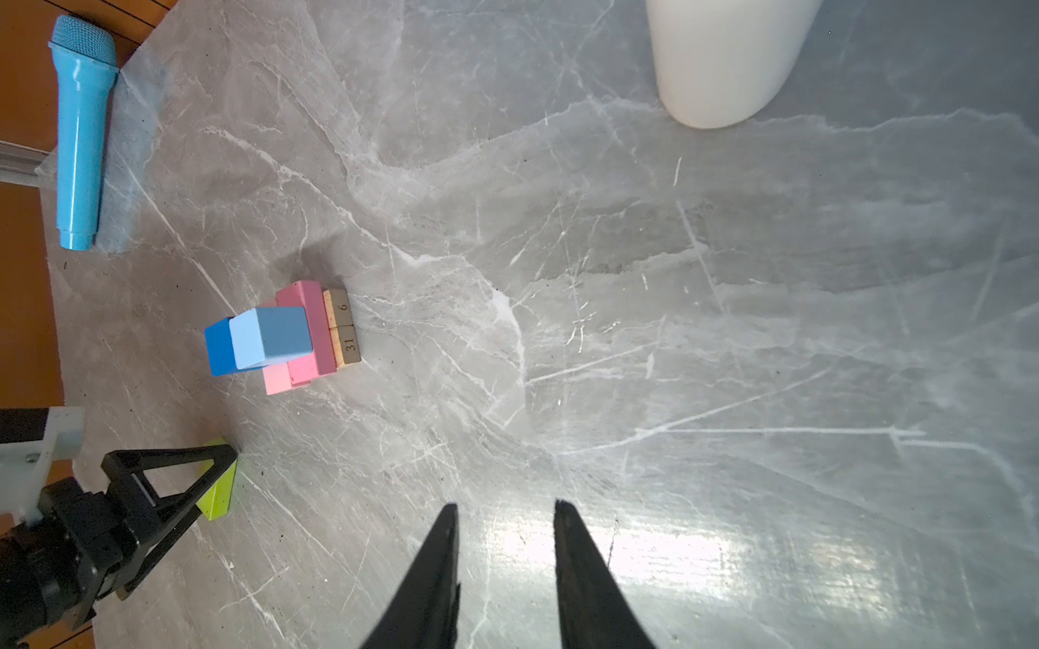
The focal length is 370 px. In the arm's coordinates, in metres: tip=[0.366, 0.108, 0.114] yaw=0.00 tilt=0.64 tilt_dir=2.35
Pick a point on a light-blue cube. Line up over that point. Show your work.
Light-blue cube: pixel (268, 330)
Spot straight below the gripper: (596, 416)
Gap right in the image ≈ -0.177 m
Gap up in the image ≈ 0.039 m
Image right, in the arm's axes = (cos(yaw), sin(yaw)) = (cos(0.00), sin(0.00)) = (1.000, 0.000)
Image up, in the arm's axes = (-sin(yaw), cos(yaw)) = (0.000, 1.000)
Move = gap right × image right + gap up × image up = -0.177 × (1.000, 0.000) + 0.039 × (0.000, 1.000) = (-0.177, 0.039) m
Goal = tip + move = (0.366, 0.108) + (-0.177, 0.039) = (0.189, 0.147) m
Length of the move = √((-0.177)² + 0.039²) = 0.181 m
Lined up before moving (within 0.02 m)? 0.181 ≥ 0.02, so no
